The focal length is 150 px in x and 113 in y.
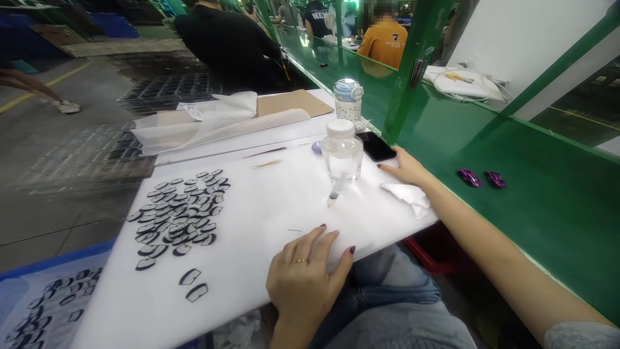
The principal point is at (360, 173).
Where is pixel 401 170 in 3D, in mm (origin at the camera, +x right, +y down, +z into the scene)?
(93, -10, 346)

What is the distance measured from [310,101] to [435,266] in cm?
119.5

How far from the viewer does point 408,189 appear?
12.96 inches

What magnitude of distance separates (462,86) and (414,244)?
1.142 meters

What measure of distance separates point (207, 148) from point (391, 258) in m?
0.619

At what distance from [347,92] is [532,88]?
732 millimetres

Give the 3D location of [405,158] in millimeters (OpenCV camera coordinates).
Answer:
(105, -50, 355)

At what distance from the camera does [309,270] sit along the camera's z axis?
0.578 ft

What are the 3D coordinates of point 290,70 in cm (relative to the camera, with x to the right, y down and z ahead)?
(-52.3, -104.0, 116.0)

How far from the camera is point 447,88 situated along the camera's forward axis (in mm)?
809

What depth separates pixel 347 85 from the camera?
38.9 centimetres

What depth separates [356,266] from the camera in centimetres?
39.1

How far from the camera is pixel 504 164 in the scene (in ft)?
2.919

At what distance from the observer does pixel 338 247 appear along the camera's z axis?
23.3cm

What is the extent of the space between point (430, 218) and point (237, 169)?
1.516ft

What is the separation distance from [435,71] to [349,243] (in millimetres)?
1288

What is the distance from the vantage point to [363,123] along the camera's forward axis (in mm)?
451

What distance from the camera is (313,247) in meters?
0.196
